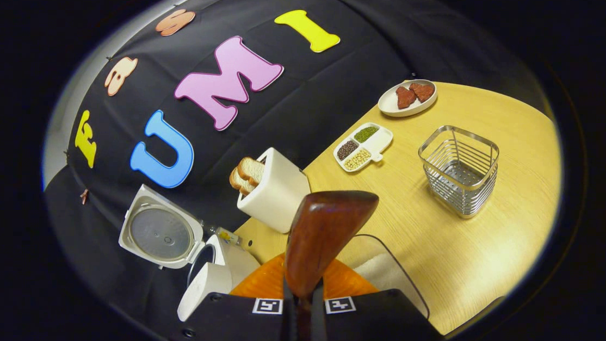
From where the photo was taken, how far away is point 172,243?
35.7cm

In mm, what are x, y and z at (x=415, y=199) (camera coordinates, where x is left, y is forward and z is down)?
(-192, 248, 55)

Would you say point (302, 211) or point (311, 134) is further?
point (311, 134)

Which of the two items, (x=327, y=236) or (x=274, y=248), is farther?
(x=274, y=248)

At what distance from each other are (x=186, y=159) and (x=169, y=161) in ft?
0.302

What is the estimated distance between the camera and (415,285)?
0.475 ft

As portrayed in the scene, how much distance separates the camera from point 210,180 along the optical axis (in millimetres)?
685

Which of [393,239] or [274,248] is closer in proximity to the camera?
[393,239]

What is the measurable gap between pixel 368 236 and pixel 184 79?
2.678ft

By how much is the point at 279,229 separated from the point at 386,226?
0.943 feet

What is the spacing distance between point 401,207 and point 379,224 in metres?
0.053

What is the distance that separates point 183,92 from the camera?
0.500 meters

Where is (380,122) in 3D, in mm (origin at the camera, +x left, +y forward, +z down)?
(-238, 481, -168)

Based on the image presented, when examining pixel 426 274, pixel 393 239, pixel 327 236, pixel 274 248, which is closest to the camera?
pixel 327 236

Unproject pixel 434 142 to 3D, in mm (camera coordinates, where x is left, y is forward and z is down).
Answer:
(-272, 282, -67)

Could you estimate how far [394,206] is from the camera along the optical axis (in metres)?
0.275

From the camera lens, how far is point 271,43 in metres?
0.492

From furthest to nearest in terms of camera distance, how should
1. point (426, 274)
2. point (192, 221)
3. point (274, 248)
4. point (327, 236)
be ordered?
point (274, 248), point (192, 221), point (426, 274), point (327, 236)

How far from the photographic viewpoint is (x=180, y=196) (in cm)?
66.7

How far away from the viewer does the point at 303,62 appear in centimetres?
55.1

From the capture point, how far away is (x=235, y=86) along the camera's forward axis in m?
0.545

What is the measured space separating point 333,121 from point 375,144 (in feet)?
1.015

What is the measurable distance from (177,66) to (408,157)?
0.872 m
